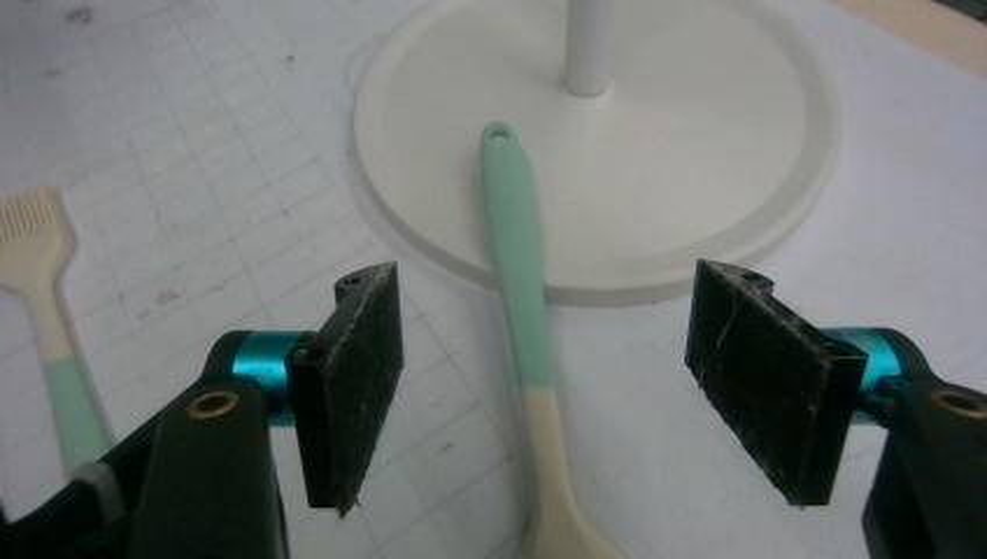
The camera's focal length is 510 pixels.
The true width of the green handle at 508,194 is 1.6 cm.
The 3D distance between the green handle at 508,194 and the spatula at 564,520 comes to 10.7 cm.
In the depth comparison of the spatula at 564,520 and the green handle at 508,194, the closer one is the spatula.
